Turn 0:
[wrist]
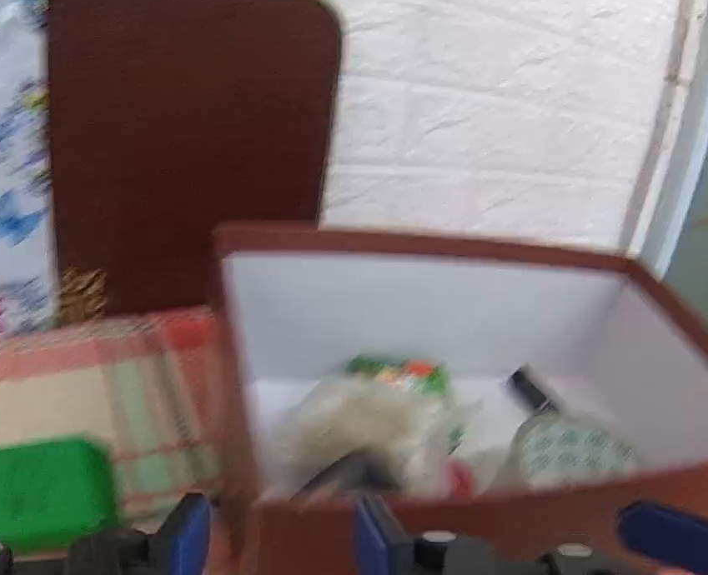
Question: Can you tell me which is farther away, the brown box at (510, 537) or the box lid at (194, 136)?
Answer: the box lid

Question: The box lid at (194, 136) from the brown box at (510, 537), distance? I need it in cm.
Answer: 31.0 cm

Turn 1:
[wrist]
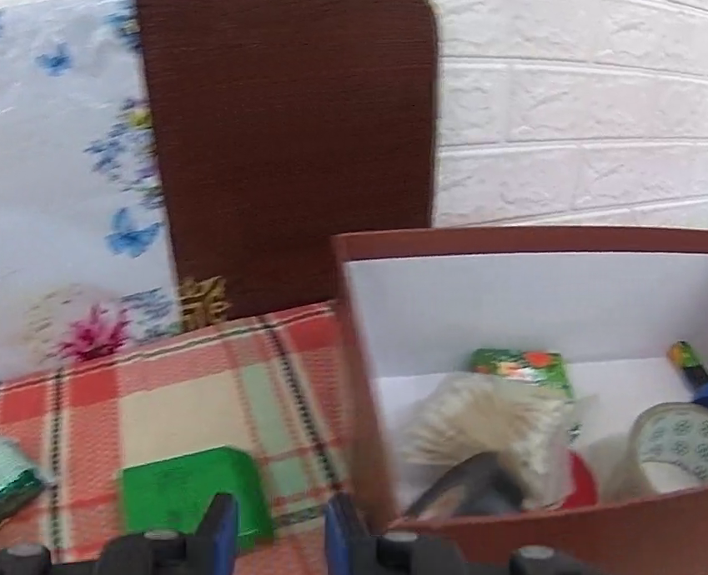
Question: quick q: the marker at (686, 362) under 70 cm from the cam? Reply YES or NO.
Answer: YES

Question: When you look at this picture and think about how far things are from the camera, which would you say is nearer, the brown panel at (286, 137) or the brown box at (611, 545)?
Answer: the brown box

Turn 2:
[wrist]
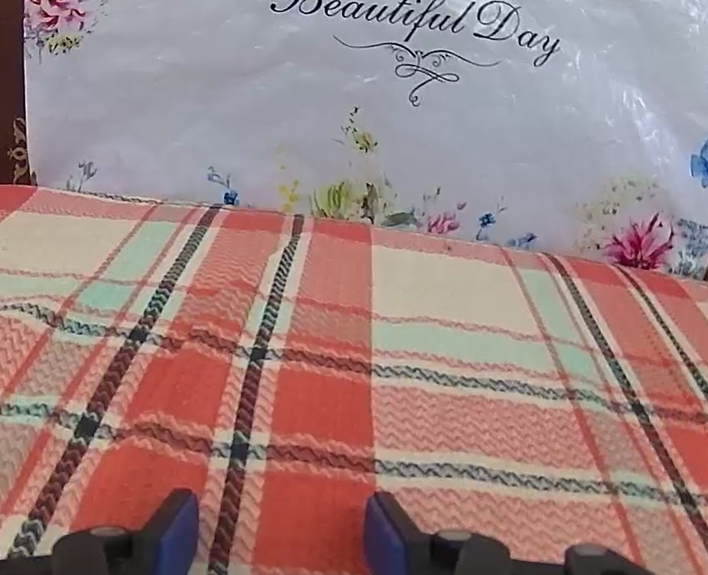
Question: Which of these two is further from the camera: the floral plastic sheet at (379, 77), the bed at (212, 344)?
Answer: the floral plastic sheet

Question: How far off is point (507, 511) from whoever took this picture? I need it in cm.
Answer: 16.6 cm

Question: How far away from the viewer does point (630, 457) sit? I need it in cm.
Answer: 19.4 cm

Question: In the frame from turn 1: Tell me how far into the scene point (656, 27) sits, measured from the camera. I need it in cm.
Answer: 51.7 cm

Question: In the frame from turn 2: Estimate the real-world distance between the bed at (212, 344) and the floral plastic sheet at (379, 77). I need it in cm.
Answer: 20.4 cm

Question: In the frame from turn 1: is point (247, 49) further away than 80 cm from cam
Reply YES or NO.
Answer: NO

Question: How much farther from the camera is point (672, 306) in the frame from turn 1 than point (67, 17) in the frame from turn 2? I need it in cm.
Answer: 6.6 cm

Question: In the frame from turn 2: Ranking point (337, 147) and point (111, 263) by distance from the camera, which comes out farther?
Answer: point (337, 147)

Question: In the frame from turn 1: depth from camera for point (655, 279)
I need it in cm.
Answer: 37.1 cm

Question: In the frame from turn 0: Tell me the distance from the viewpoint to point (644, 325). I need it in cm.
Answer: 38.1 cm

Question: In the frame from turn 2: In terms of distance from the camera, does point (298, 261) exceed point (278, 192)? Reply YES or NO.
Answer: NO

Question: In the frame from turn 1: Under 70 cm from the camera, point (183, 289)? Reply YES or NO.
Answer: YES

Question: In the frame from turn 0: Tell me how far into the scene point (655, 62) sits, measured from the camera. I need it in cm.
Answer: 64.7 cm

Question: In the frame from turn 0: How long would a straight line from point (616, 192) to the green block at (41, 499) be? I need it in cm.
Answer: 69.3 cm

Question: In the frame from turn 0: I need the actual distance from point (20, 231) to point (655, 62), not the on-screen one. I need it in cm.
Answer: 68.2 cm

